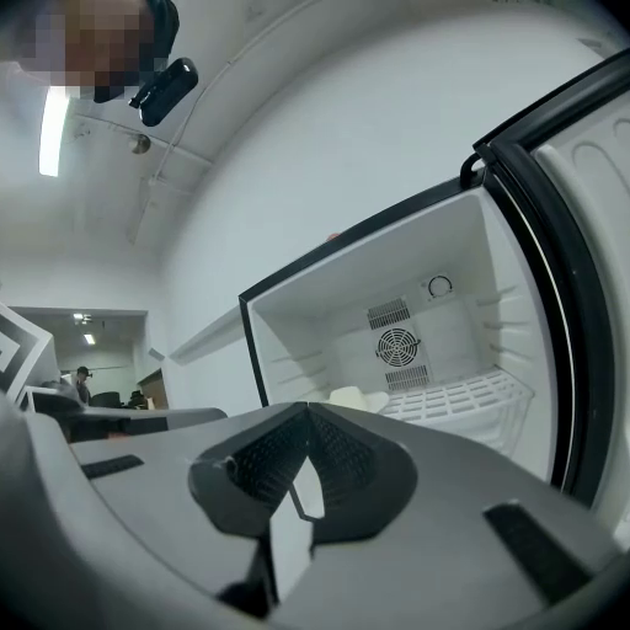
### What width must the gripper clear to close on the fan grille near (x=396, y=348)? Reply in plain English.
A grasp on the fan grille near (x=396, y=348) requires a jaw opening of about 8.3cm.

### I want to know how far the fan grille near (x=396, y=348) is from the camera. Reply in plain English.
Seen from the camera, the fan grille near (x=396, y=348) lies at a depth of 36.6cm.

